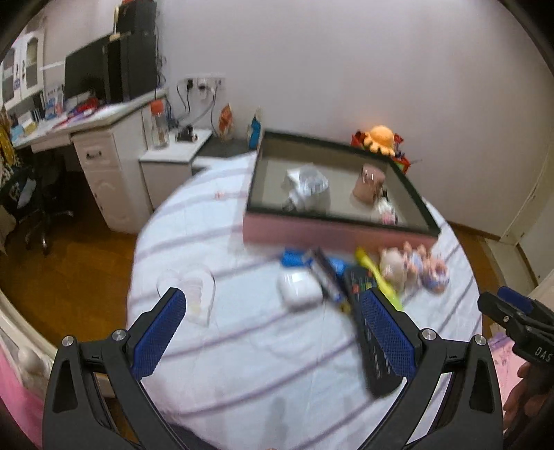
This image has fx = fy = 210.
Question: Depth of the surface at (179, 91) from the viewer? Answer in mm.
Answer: 976 millimetres

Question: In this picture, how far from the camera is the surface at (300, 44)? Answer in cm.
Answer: 79.0 centimetres

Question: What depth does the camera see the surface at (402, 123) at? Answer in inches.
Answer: 40.2 inches

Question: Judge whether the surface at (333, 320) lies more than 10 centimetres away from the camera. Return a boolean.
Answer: true

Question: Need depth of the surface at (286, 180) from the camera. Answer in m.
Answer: 0.364 metres

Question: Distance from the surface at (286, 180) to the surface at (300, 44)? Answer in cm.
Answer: 96.6 centimetres

